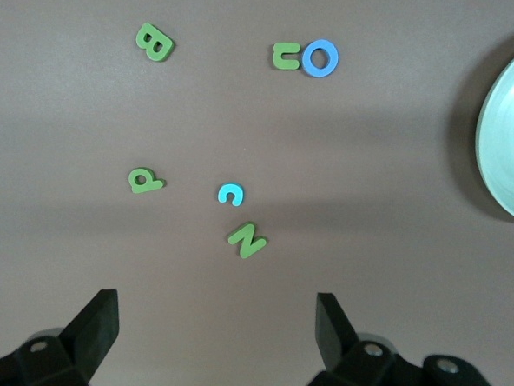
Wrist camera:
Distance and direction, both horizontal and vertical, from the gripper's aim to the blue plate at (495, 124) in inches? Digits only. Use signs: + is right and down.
10.4, -4.1
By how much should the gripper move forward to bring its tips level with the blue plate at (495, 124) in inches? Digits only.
7.0
